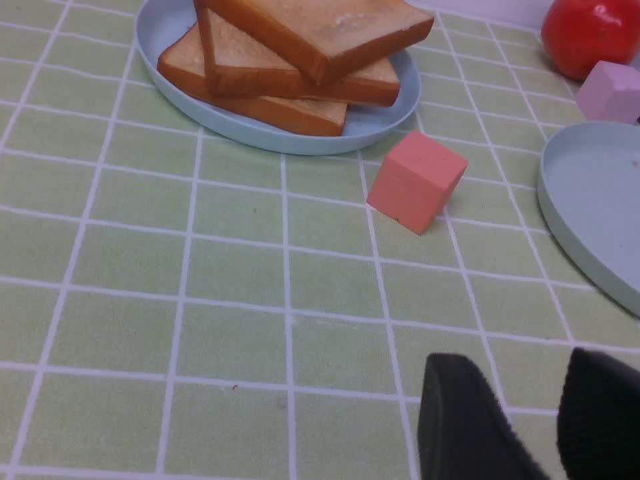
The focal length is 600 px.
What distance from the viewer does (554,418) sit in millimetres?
276

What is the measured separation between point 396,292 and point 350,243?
0.04 metres

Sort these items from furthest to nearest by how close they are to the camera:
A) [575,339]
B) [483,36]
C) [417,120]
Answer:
1. [483,36]
2. [417,120]
3. [575,339]

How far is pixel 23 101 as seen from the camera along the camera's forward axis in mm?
332

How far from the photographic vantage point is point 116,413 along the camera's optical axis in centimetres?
21.8

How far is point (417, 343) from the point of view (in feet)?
0.94

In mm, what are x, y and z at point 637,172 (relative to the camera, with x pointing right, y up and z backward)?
(227, 49, -449)

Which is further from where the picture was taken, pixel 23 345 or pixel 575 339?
pixel 575 339

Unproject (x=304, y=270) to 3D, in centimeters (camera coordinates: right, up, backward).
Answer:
(-0.8, -1.5, -29.8)

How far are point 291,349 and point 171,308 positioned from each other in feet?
0.18

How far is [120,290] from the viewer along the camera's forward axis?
10.16 inches

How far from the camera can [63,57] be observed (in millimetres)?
375

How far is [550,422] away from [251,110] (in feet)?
0.75

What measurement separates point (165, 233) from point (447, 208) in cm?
17.4

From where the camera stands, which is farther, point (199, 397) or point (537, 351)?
point (537, 351)

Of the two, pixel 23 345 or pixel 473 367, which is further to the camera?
pixel 23 345

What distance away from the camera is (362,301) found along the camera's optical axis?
0.29 meters

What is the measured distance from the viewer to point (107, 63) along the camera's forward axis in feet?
1.25

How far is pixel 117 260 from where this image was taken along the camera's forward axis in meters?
0.27

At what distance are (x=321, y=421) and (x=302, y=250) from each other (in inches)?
3.81

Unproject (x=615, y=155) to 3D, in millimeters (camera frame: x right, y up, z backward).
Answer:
(215, 62, -454)

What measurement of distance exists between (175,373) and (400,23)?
0.27 meters

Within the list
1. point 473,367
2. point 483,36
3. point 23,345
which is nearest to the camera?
point 473,367
